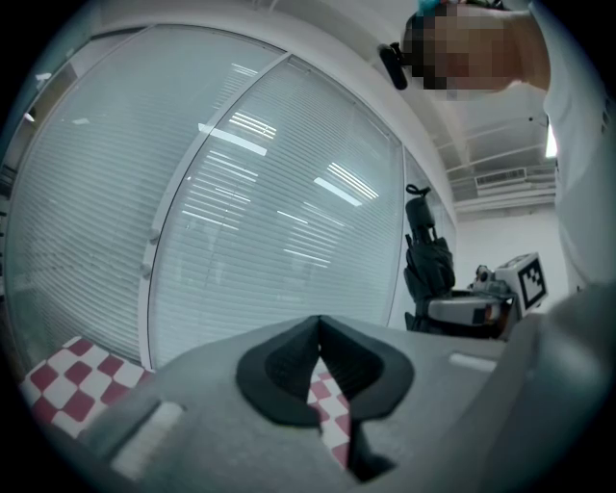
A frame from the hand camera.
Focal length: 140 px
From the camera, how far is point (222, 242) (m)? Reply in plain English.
Point (222, 242) sits about 0.388 m away.
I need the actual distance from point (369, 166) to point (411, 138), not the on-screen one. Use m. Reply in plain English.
Just about 1.226 m.
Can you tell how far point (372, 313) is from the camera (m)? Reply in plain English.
Roughly 0.723 m from the viewpoint.
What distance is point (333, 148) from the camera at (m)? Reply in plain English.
Point (333, 148) sits about 0.621 m away.
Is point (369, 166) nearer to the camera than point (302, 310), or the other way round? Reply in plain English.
Point (302, 310) is closest.
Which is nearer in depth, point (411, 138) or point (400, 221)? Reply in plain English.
Point (400, 221) is nearer.
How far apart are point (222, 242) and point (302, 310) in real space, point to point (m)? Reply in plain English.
0.361 m or so.
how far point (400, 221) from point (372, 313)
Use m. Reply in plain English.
Estimated: 0.646 m.
